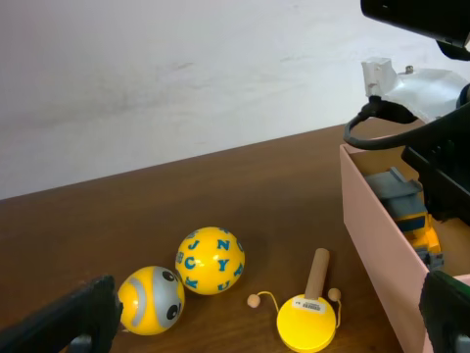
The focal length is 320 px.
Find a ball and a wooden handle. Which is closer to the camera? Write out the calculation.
Ball: at (210, 255), depth ≈ 28.1 cm
Wooden handle: at (321, 259), depth ≈ 31.3 cm
Comparison: 28.1 < 31.3
Closer to the camera: ball
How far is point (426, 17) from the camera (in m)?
0.158
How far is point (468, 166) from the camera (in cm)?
18.9
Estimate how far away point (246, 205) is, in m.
0.445
